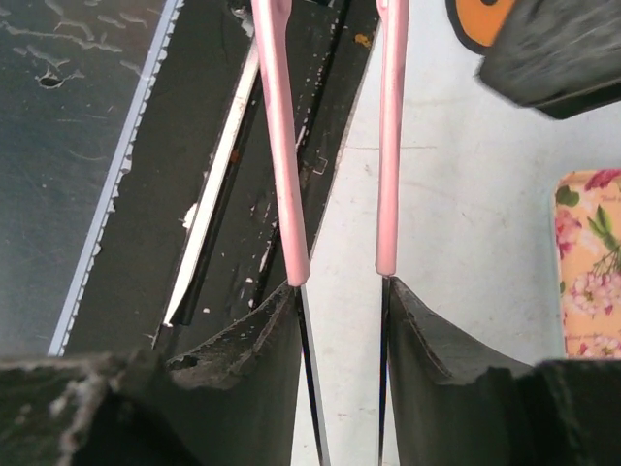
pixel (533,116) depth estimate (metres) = 0.349
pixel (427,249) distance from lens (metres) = 0.338
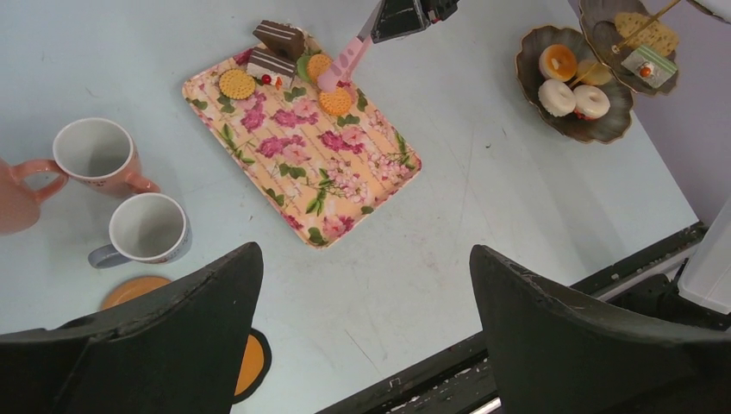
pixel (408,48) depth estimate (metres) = 0.630
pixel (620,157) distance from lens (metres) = 0.682
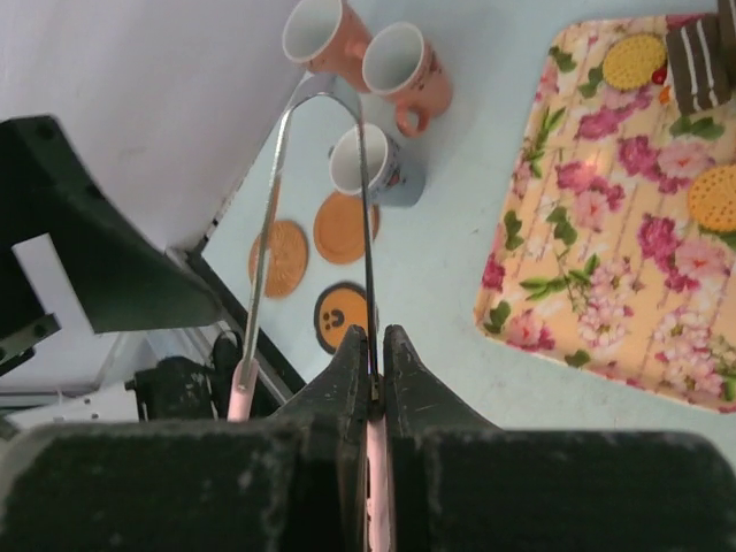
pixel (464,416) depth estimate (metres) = 0.079
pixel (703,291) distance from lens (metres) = 0.356
